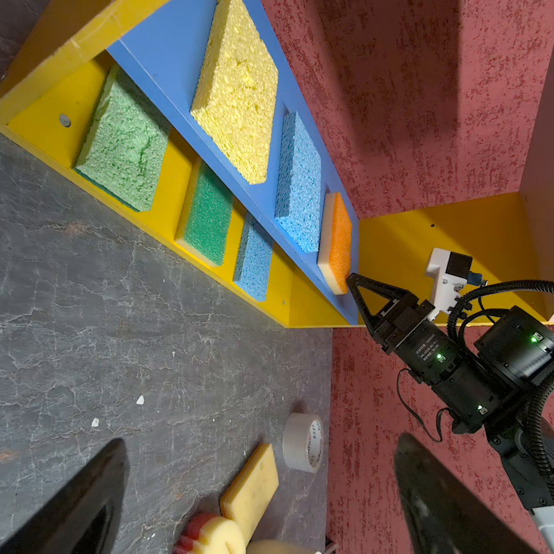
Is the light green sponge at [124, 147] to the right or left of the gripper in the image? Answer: Left.
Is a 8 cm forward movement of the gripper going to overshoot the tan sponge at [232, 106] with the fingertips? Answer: No.
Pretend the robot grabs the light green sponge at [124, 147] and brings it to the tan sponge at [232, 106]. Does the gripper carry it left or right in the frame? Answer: Right.
